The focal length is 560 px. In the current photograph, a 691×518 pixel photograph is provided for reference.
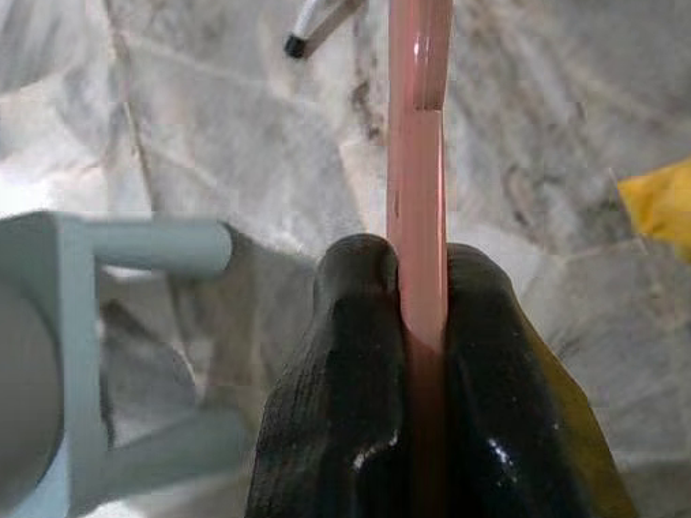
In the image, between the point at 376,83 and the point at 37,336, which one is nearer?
the point at 37,336

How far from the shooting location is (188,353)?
85.5cm

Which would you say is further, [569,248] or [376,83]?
[376,83]

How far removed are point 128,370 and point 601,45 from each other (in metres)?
0.841

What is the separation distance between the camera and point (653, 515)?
0.640 meters

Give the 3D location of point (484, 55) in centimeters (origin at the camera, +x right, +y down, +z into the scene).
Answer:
(19.2, -28.3, 73.6)

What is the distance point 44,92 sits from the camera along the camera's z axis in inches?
38.59

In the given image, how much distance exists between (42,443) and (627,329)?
64.8cm

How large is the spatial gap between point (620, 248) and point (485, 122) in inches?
9.45

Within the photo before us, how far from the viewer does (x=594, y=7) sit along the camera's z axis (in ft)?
2.281

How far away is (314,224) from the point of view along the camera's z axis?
80.2cm

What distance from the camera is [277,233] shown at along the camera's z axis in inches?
32.28

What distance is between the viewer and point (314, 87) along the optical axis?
814mm

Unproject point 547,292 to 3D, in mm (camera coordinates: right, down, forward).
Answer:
(257, 43, 689)

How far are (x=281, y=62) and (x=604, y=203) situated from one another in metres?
0.513

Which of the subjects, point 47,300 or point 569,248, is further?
point 569,248

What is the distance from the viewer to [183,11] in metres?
0.897

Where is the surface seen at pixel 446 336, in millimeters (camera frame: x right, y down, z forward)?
(12, 9, 67)

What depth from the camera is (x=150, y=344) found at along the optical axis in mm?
877

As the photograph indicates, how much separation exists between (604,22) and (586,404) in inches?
30.63

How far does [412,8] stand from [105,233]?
637mm

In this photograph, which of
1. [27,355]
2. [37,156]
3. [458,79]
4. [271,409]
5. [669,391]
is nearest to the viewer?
[271,409]

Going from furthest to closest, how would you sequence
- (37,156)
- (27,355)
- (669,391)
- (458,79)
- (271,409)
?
(37,156), (458,79), (669,391), (27,355), (271,409)
